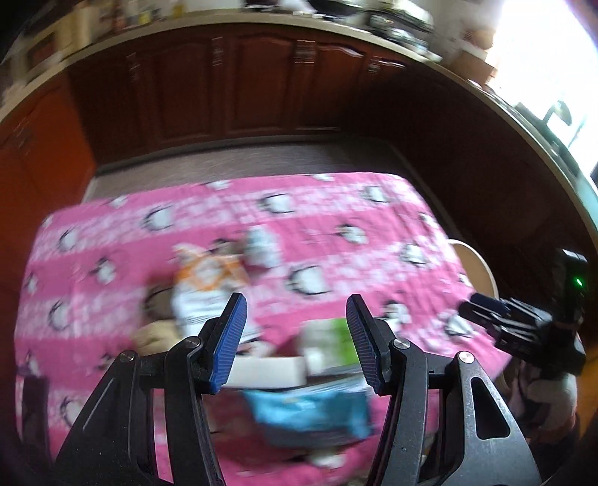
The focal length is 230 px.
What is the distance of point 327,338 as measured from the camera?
0.210m

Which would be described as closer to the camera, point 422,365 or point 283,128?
point 422,365

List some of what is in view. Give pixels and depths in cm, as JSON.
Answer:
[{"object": "flat white box", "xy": [265, 370], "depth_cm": 18.4}, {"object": "light blue packet", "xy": [310, 408], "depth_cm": 16.4}]

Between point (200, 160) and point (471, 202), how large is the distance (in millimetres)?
1545

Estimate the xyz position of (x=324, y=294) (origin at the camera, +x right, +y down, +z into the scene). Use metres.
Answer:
(0.038, 0.065, 0.296)

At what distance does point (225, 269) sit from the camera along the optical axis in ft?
0.846

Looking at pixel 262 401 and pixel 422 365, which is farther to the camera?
pixel 262 401

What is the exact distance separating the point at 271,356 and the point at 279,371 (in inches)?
2.29

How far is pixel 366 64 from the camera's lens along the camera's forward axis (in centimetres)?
95.4

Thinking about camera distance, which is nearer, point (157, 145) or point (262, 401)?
point (262, 401)

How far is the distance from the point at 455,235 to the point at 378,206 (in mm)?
1113

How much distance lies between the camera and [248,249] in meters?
0.274

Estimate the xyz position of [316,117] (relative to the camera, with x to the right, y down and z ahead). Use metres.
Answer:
(0.123, -0.763, 1.229)

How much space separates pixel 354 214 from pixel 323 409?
0.303 m

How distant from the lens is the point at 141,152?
1.005m

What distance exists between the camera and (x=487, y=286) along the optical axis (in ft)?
1.586

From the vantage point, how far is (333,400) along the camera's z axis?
0.533 feet

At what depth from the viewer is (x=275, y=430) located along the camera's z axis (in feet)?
0.491
